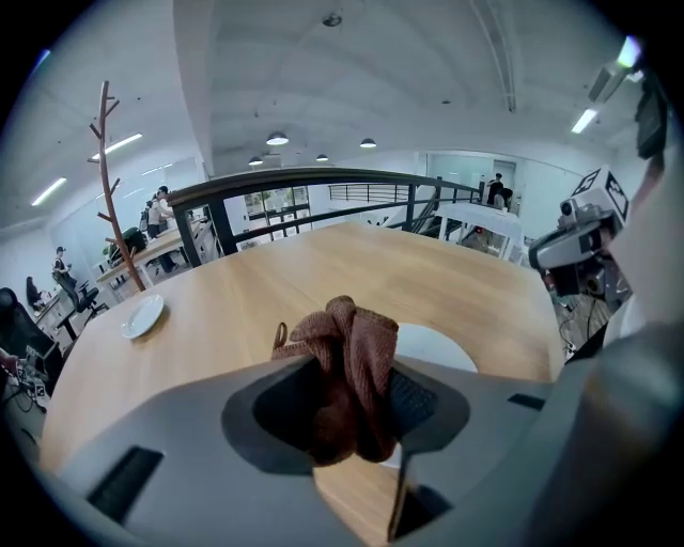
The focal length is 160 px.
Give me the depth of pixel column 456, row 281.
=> Looks like 292 mm.
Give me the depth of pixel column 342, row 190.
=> Looks like 6601 mm.
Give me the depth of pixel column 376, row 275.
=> Looks like 329 mm.
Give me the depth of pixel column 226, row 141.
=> Looks like 3262 mm.
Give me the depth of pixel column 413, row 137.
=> Looks like 4009 mm.
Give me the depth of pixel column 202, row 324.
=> Looks like 216 mm.
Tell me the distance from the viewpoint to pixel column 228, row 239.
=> Somewhere near 564 mm.
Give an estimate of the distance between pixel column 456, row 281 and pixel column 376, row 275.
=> It's about 169 mm.
